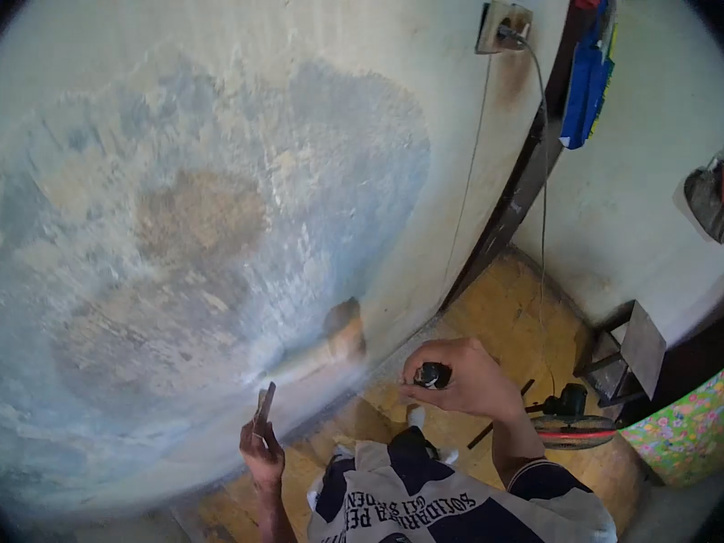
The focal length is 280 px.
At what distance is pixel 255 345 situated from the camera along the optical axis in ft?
1.27

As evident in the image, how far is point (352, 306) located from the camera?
55.2 cm

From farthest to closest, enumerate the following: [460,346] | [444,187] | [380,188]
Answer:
[444,187] > [380,188] > [460,346]

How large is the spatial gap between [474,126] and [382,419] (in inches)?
57.20

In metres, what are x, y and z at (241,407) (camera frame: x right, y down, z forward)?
(-0.268, 0.305, 0.528)

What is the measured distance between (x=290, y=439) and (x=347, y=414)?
355 millimetres

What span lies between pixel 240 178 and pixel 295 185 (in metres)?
0.06

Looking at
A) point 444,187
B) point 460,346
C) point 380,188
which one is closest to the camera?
point 460,346

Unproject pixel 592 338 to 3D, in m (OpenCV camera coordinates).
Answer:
(1.634, 0.468, 1.421)

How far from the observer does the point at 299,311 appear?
412mm

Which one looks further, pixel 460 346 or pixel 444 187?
pixel 444 187

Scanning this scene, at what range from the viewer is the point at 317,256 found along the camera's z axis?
0.34 m

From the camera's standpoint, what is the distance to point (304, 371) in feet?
2.13

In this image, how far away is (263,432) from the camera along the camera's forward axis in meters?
0.38

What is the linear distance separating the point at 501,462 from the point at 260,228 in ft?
1.60

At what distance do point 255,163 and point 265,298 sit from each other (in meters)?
0.18

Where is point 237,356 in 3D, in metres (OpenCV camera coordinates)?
(-0.186, 0.127, 0.372)

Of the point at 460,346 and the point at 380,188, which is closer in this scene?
the point at 460,346

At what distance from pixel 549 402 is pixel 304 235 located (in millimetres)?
1311

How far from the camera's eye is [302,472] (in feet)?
4.04

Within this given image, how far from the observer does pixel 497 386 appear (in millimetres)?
262

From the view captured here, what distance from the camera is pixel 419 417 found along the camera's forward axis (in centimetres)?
135.3
